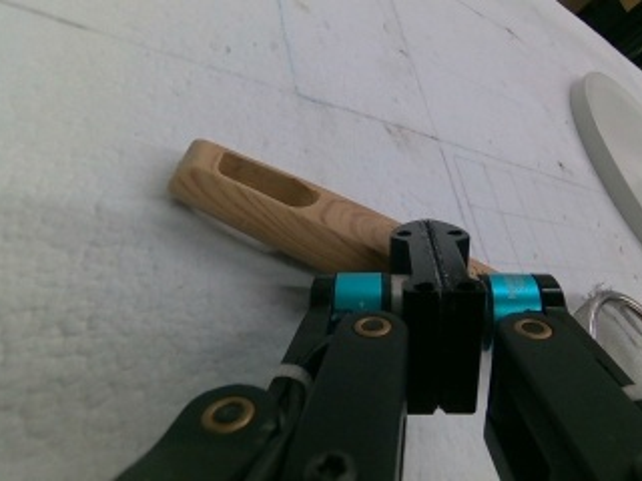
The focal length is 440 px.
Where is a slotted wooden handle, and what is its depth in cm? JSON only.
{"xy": [328, 231], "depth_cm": 9.2}
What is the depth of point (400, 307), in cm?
8.1
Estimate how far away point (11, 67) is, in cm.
9.0
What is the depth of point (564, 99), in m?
0.313
